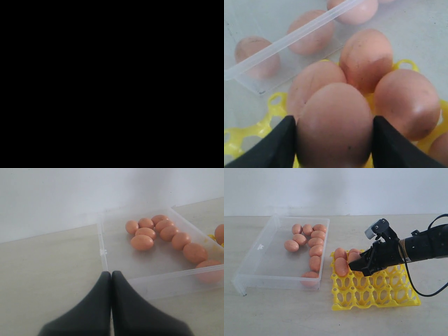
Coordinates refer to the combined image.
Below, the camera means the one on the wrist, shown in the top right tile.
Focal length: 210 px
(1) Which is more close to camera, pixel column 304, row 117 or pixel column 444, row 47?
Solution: pixel column 304, row 117
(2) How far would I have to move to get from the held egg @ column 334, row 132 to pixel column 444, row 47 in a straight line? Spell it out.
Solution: seventeen centimetres
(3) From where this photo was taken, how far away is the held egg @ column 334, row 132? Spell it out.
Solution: ten centimetres
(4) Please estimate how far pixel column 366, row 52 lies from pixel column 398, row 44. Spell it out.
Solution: ten centimetres
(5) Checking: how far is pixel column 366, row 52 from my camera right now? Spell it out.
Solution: fifteen centimetres
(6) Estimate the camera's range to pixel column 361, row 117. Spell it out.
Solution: ten centimetres
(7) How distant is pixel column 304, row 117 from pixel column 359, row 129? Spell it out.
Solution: three centimetres
